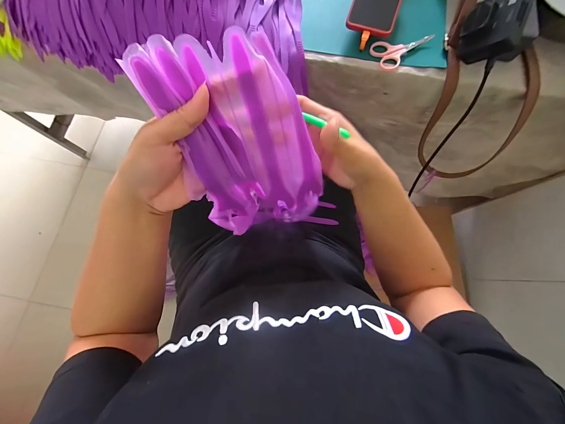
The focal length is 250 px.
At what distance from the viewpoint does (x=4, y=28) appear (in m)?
0.452

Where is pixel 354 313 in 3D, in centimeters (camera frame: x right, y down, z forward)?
(6.8, 9.6, 23.3)

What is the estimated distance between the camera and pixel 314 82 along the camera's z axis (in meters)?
0.468

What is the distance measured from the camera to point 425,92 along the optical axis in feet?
1.437

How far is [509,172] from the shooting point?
63.0cm

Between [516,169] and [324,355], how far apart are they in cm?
71.4

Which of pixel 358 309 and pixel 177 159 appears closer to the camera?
pixel 177 159

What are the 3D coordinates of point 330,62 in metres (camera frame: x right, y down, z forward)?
(0.084, -0.260, 0.430)

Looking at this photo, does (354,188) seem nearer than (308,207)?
Yes

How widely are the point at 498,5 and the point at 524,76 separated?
0.410ft

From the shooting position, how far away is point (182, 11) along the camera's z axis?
385 mm

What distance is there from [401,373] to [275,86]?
249mm

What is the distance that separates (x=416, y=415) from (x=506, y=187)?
0.885 m

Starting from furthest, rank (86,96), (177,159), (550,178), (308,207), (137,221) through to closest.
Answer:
(86,96) → (550,178) → (308,207) → (137,221) → (177,159)

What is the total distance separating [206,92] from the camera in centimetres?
19.4

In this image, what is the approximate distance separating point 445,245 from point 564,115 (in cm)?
46.1

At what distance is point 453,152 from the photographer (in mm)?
590

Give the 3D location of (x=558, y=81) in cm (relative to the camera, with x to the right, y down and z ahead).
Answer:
(48.8, -23.1, 43.6)

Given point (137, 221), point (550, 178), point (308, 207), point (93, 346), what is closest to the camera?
point (137, 221)

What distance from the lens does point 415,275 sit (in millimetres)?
342

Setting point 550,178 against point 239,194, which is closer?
point 239,194

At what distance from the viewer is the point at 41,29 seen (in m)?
0.434

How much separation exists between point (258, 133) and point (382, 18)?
0.415 metres
